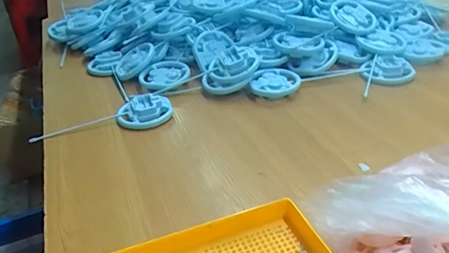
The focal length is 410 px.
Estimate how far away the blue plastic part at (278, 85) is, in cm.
79.7
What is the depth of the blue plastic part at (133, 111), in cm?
72.5
